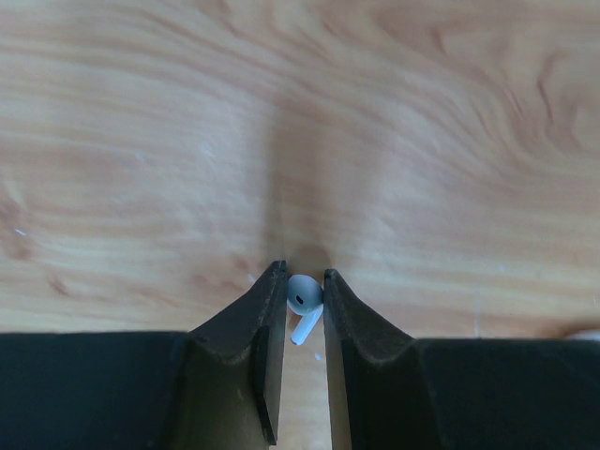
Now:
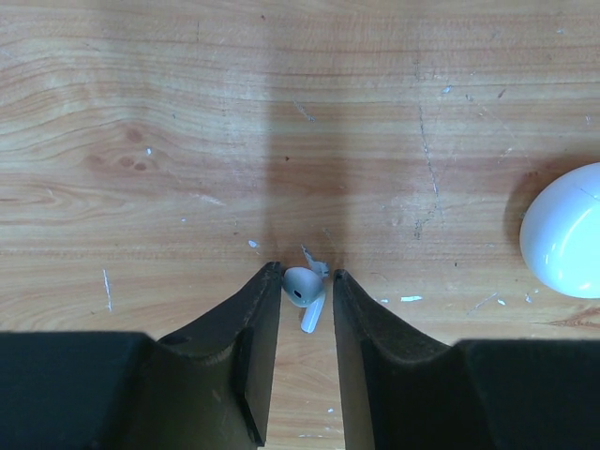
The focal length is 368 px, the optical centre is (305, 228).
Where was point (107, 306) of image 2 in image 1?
hidden
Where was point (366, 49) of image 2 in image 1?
[449, 233]
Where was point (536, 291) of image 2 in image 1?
hidden
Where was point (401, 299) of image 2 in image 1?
hidden
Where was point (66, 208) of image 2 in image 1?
[157, 311]
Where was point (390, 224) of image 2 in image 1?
hidden
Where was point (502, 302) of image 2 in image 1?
hidden
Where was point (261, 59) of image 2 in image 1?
[367, 227]
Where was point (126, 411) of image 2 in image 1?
on the gripper
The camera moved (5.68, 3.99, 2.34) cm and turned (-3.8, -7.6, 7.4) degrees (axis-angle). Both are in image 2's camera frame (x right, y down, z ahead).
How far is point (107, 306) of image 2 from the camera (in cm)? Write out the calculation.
In image 1: hidden, so can't triangulate
Depth ≈ 16.5 cm
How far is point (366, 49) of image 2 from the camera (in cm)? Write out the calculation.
In image 1: (449, 233)
Lens distortion: small
Without the rotation = (449, 233) rotated by (3.8, 7.6, -7.4) degrees = (507, 185)
Parallax in x = 507 - 366 = 141 px
Pixels from centre = 507 - 305 = 202 px
Depth = (focal length * move right - pixels from centre * move ahead) / parallax = (368 * 5.68 - 202 * 2.34) / 141 = (2090.24 - 472.68) / 141 = 1617.56 / 141 = 11.5 cm
